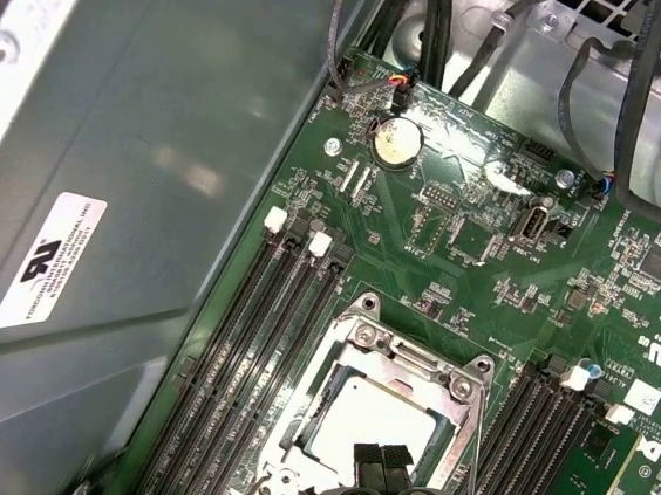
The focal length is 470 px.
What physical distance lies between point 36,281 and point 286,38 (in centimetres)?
10.3

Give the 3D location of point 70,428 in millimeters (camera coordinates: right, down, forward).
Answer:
(-87, 61, 154)

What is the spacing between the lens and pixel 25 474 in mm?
140

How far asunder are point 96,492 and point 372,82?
213 mm

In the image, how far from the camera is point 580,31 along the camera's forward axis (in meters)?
0.21

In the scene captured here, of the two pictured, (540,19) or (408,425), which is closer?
(408,425)

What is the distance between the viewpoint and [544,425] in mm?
188

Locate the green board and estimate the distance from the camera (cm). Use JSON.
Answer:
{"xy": [488, 274], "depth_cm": 19.7}

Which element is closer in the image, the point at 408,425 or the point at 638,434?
the point at 638,434

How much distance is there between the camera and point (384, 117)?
0.20 m

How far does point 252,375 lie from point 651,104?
21.8cm

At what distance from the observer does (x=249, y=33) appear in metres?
0.13

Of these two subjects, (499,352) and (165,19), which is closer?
(165,19)

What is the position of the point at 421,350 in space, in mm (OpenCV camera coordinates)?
(38, 43, 192)

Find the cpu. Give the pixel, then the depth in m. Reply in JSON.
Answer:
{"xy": [365, 430], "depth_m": 0.189}

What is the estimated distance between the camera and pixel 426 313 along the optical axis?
0.20 m

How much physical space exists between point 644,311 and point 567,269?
0.122ft

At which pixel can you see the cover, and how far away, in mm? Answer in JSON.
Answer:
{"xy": [423, 359], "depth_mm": 190}

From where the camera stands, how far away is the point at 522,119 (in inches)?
8.35

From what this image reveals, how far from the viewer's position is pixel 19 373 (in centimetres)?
10.6
